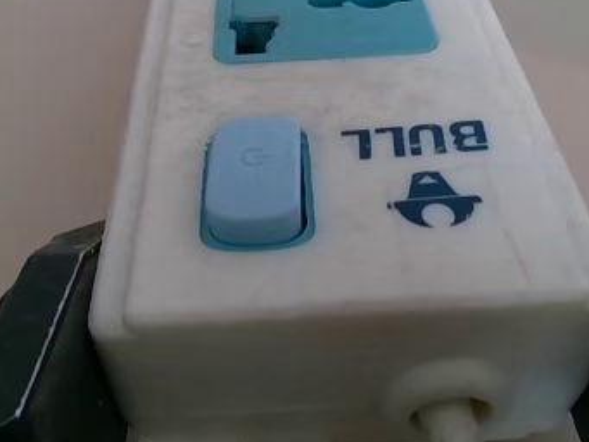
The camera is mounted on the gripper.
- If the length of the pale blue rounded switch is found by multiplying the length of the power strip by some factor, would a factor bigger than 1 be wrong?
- yes
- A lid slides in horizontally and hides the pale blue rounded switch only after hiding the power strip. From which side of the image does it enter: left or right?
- right
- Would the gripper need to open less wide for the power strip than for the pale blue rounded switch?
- no
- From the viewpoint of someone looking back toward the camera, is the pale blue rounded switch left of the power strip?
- no
